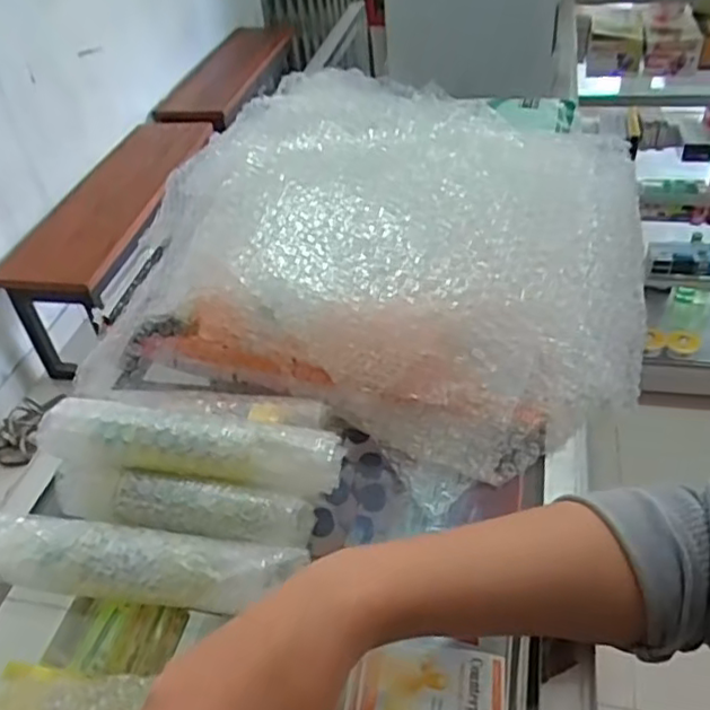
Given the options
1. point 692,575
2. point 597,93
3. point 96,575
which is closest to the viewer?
point 692,575

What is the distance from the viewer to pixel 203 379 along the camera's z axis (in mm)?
575

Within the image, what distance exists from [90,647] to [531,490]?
35.8 centimetres

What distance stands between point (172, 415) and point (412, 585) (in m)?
0.211

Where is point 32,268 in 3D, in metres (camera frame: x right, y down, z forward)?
(-0.866, -0.233, 1.878)

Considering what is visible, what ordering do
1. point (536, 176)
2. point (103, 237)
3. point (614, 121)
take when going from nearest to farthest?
point (536, 176)
point (614, 121)
point (103, 237)

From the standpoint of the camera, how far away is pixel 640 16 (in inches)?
57.36

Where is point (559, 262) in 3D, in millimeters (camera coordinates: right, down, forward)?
(147, -67, 499)

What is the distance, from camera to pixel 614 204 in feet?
1.875

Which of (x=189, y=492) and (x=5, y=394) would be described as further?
(x=5, y=394)

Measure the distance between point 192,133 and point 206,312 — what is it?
1.942m

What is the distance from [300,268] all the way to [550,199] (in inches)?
7.79

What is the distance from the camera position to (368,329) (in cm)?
46.8

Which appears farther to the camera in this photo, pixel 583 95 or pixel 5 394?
pixel 5 394

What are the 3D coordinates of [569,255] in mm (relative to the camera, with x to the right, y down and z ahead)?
(157, -73, 508)

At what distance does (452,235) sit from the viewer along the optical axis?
0.510 m

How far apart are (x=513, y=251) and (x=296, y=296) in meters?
0.159

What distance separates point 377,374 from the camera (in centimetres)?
46.6

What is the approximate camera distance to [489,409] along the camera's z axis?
45.3 centimetres

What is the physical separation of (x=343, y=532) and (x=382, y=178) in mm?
307

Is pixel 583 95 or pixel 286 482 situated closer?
pixel 286 482

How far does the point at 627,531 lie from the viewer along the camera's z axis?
1.126ft

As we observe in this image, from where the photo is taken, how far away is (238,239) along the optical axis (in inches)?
20.24
